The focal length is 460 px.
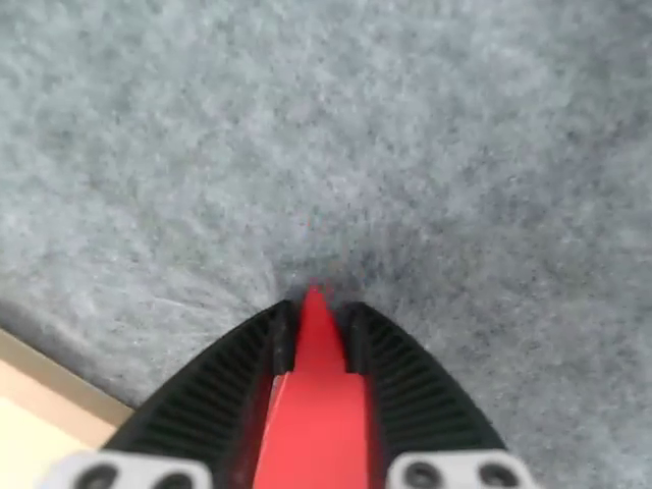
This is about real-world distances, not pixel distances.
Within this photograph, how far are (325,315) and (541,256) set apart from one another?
2.34 inches

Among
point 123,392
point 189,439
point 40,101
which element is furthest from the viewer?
point 123,392

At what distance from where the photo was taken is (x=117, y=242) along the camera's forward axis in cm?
11.5

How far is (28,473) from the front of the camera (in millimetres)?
131

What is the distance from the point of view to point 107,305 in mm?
120

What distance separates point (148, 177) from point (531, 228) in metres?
0.097

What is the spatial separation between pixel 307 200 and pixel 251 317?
0.106 ft

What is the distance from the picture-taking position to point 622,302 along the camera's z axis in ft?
0.420

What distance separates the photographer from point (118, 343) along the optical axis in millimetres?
123

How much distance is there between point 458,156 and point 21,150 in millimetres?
103

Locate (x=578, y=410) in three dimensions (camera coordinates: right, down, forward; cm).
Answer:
(7.3, 5.0, 13.8)

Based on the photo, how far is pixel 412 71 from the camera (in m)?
0.106

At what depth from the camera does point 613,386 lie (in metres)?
0.136

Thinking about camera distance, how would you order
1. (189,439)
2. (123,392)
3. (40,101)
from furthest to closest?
(123,392), (40,101), (189,439)

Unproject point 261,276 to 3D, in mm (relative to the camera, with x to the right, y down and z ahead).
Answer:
(-20, 8, 120)

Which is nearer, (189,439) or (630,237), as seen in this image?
(189,439)

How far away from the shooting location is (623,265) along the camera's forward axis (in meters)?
0.124

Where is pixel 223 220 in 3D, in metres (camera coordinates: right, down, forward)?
(-0.028, -0.006, 0.115)

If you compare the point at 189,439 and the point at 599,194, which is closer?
the point at 189,439

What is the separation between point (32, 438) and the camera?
5.02 inches

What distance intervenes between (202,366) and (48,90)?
71mm

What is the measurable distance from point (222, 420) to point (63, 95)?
0.080 metres
